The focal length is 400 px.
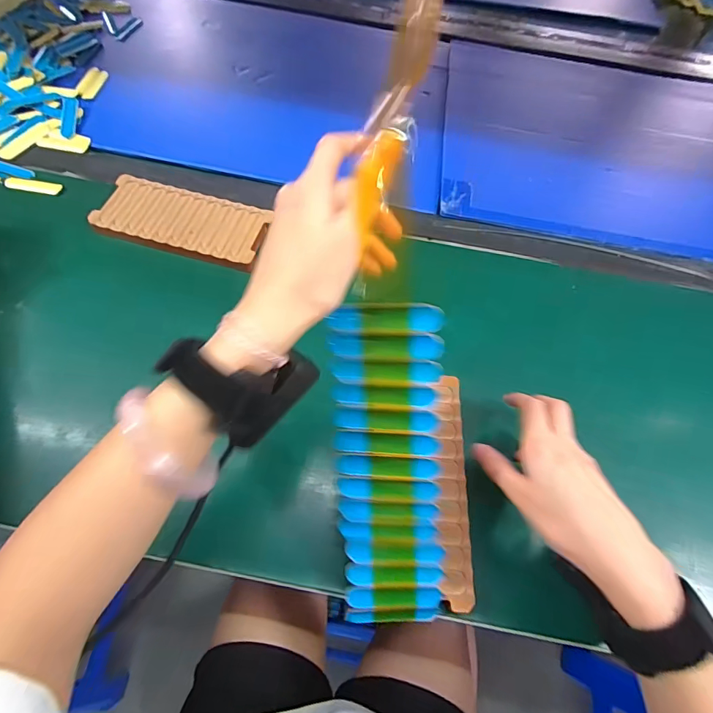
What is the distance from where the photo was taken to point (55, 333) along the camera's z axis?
1.282 feet

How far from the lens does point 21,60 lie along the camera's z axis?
1.736ft

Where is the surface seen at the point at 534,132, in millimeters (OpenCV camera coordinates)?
(249, -314, 567)

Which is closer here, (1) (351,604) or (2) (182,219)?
(1) (351,604)

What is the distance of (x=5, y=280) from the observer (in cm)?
38.4

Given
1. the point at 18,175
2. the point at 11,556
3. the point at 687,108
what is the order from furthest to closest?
the point at 687,108 > the point at 18,175 > the point at 11,556

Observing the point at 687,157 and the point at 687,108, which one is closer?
the point at 687,157

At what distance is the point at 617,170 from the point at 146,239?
58.4 centimetres

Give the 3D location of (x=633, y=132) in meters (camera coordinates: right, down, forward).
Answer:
(0.404, -0.326, 0.590)

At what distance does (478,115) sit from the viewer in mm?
565

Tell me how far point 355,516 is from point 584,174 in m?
0.518

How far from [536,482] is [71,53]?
2.515ft

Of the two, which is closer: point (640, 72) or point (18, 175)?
point (18, 175)

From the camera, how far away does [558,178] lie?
20.19 inches

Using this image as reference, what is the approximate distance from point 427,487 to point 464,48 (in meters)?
0.692

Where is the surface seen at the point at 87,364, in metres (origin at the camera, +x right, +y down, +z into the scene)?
(-0.275, 0.008, 0.413)

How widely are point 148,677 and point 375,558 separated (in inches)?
36.65

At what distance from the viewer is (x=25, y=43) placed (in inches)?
21.42

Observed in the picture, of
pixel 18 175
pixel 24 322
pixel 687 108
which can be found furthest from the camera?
pixel 687 108

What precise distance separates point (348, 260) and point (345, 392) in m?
0.080

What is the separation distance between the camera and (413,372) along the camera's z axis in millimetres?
227

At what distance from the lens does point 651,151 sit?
56.2 centimetres

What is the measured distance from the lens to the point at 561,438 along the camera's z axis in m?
0.274
